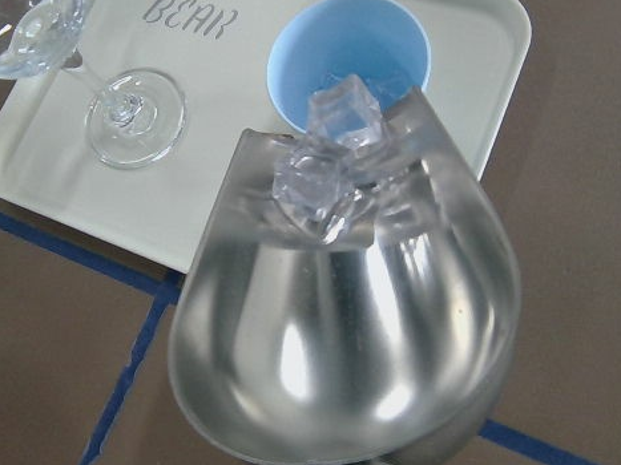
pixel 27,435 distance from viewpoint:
36 centimetres.
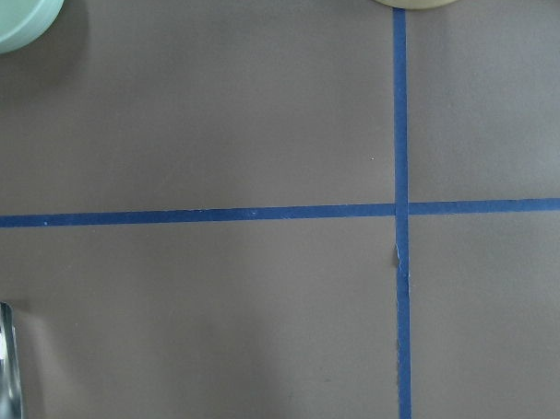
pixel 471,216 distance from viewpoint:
34 centimetres.
